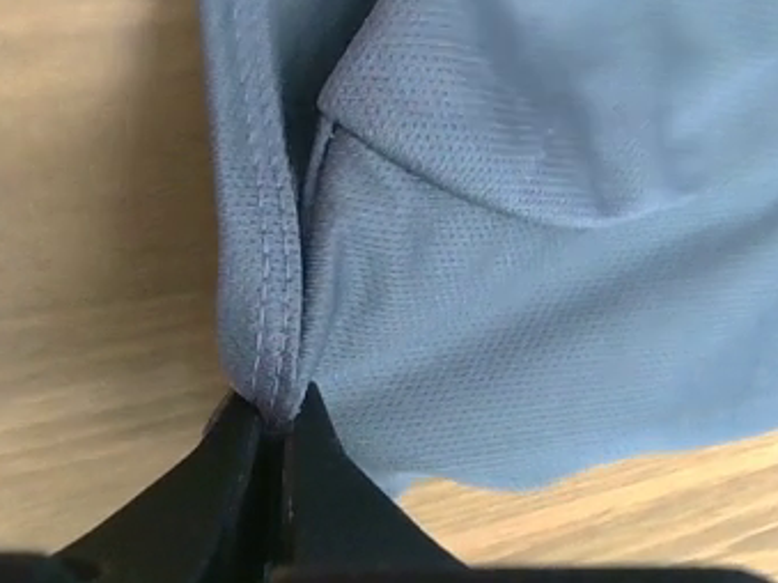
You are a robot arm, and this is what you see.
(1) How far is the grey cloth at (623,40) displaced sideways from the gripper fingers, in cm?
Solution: 5.9 cm right, roughly.
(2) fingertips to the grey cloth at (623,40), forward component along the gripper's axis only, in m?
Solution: Around 0.050 m to go.
